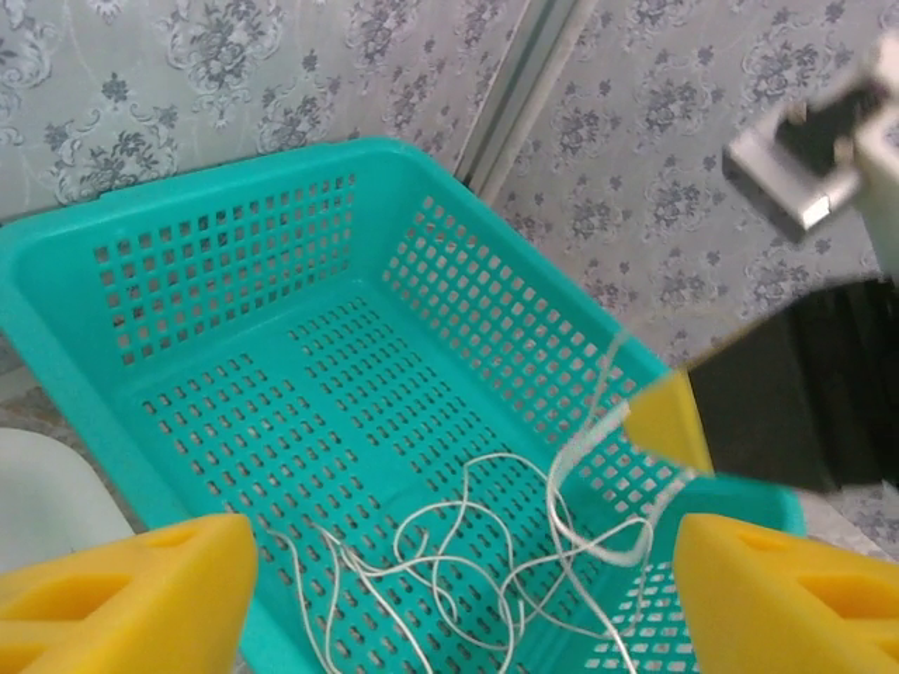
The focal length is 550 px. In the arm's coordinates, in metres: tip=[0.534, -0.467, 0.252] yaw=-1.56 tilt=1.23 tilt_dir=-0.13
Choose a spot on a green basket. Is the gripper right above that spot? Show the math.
Green basket: at (285, 340)
Spot straight below the gripper: below the picture
Gap right in the picture ≈ -0.049 m
Gap up in the picture ≈ 0.214 m
Picture right, in the arm's axes = (cos(yaw), sin(yaw)) = (cos(-1.56), sin(-1.56)) = (0.011, -1.000)
Picture up, in the arm's axes = (-sin(yaw), cos(yaw)) = (1.000, 0.011)
Move = gap right * picture right + gap up * picture up = -0.049 * (0.011, -1.000) + 0.214 * (1.000, 0.011) = (0.213, 0.051) m
Target = tip + move = (0.534, -0.467) + (0.213, 0.051) = (0.747, -0.416) m
Length of the move = sqrt(0.213^2 + 0.051^2) = 0.219 m
Lined up (within 0.02 m)? 0.219 >= 0.02, so no
